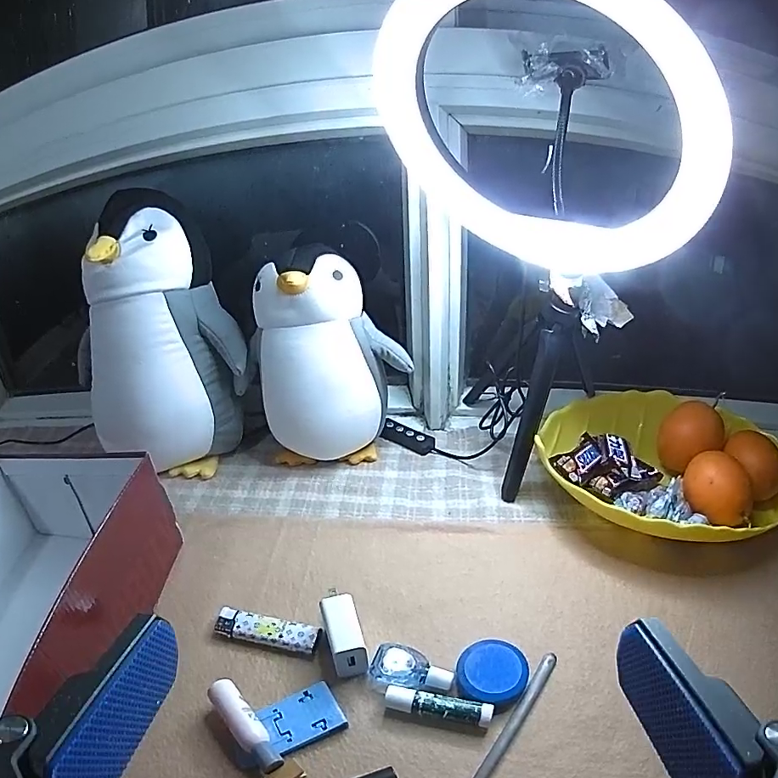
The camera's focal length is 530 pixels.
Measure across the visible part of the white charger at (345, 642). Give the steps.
Actual size ≈ 6.3 cm
Edge pixels: (331, 590), (355, 676)
Apparent size = √((355 − 331)² + (676 − 590)²) = 89 px
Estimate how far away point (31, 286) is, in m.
0.566
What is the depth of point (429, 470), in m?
0.526
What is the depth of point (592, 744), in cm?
29.1
